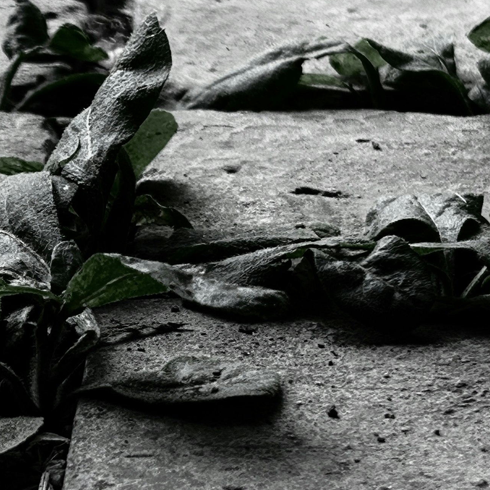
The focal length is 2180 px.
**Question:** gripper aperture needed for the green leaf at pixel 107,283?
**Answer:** 0.9 centimetres

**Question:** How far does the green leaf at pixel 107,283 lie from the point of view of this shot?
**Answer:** 38.9 centimetres

